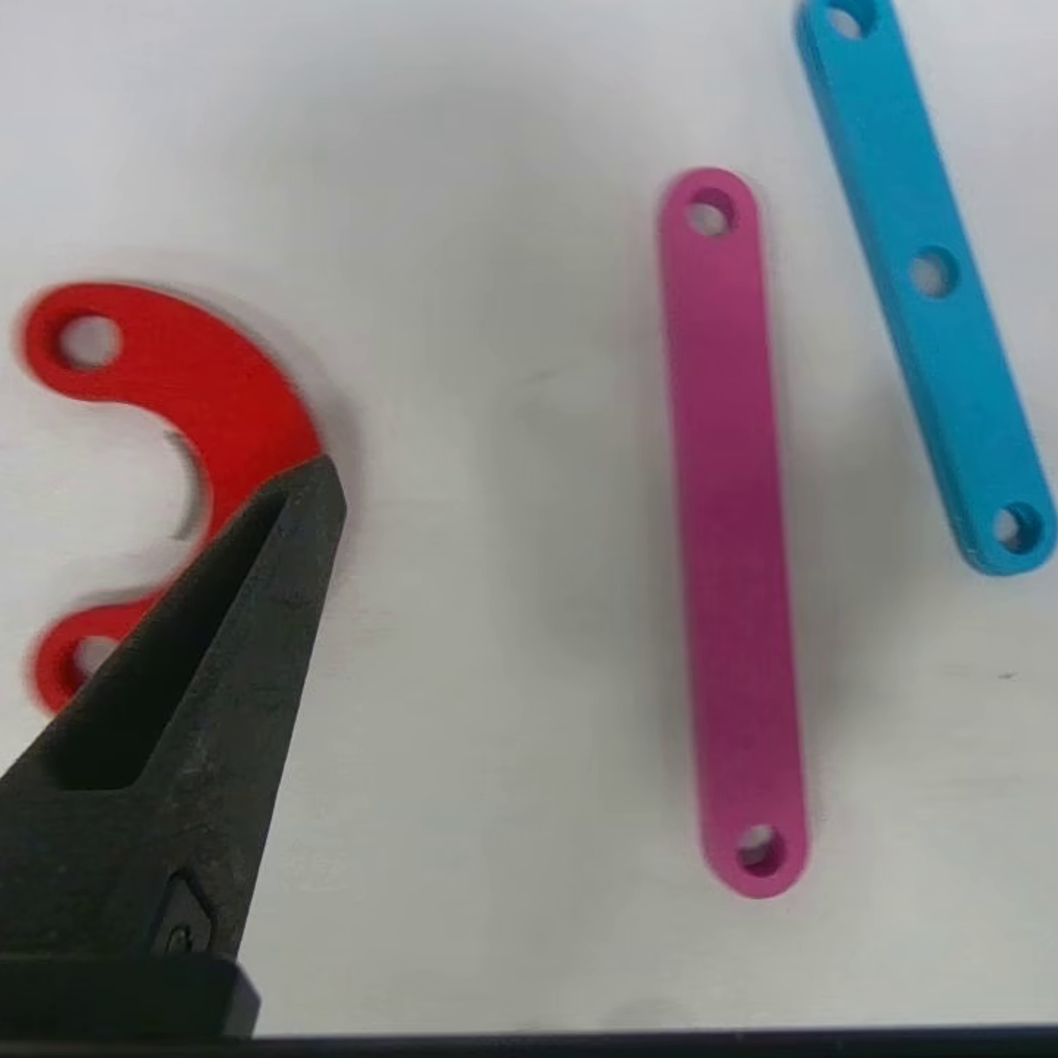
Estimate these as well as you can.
<question>The location of the pink strip at (731, 531): how do I move the light-blue strip at (929, 279) there, using the camera's left/right, up/down and forward/back?</question>
<answer>left by 39 millimeters; down by 48 millimeters; back by 15 millimeters</answer>
<question>In this gripper camera view, is the pink strip at (731, 531) too wide to fit between fingers that open to 9 millimeters?</question>
<answer>yes</answer>
